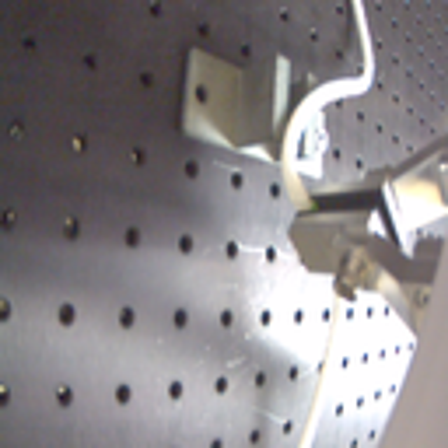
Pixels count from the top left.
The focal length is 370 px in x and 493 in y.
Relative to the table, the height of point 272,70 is 1 inch.
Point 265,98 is 1 inch above the table.
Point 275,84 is 1 inch above the table.
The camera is 5 inches above the table.
